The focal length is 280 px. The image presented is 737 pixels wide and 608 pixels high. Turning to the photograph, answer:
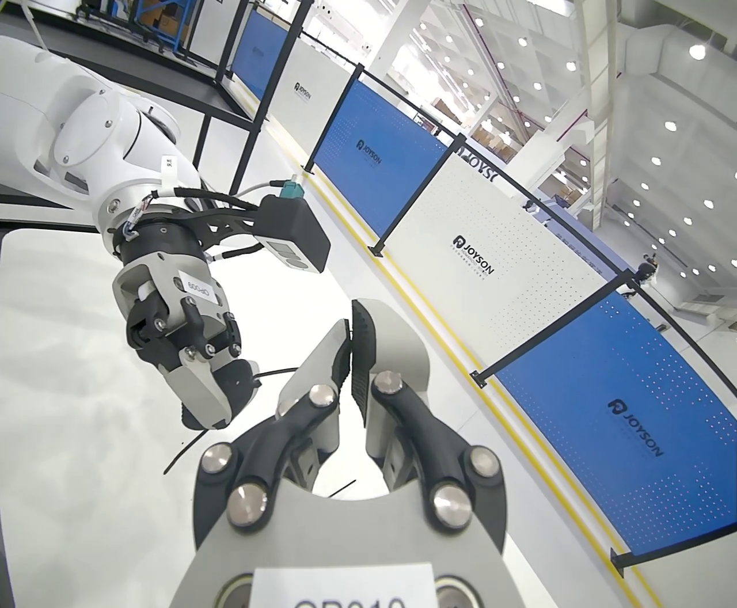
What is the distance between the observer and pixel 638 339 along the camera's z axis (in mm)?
1292

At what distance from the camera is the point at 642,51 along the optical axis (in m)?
2.32

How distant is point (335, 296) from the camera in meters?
0.64

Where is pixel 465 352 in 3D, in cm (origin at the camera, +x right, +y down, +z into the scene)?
(59.3, 38.4, 168.7)

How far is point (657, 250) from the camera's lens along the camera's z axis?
172.80 inches

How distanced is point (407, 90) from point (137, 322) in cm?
477.3

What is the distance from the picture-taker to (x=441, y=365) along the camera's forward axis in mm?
1646

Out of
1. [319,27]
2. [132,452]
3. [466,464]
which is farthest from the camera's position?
[319,27]

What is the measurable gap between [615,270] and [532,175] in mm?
2569

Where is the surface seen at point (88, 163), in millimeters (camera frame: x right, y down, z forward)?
(-208, -92, 196)

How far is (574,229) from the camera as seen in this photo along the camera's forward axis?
4.825ft

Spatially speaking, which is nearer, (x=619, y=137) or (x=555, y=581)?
(x=555, y=581)

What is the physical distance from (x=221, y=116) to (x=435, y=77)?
4.59 metres

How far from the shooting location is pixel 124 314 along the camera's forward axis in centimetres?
17.4

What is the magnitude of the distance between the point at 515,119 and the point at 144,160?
17.143ft

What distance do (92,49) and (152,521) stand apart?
2.746 ft

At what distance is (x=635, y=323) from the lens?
4.242ft

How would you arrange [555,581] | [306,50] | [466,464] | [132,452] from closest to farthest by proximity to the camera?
[466,464]
[132,452]
[555,581]
[306,50]

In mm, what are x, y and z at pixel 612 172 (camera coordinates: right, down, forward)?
(3757, -1758, 4122)

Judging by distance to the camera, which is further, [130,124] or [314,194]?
[314,194]

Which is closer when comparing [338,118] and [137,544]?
[137,544]

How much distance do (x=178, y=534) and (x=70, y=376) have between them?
0.20 metres

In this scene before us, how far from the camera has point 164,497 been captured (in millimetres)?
263
